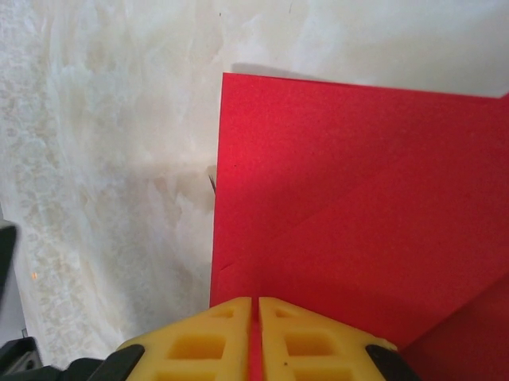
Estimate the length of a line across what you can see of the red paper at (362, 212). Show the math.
Physical span ≈ 5.2 cm
Endpoints: (352, 324), (374, 88)
Span in the image = √((374 − 352)² + (324 − 88)²) = 237 px
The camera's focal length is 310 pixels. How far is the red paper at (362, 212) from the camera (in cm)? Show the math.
Distance from the camera = focal length × physical span / span in the image = 310 × 5.2 / 237 = 6.8 cm
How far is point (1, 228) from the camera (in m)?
0.085
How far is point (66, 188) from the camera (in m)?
0.210
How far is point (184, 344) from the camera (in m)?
0.070
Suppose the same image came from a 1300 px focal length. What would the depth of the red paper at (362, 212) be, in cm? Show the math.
Distance from the camera = focal length × physical span / span in the image = 1300 × 5.2 / 237 = 28.5 cm
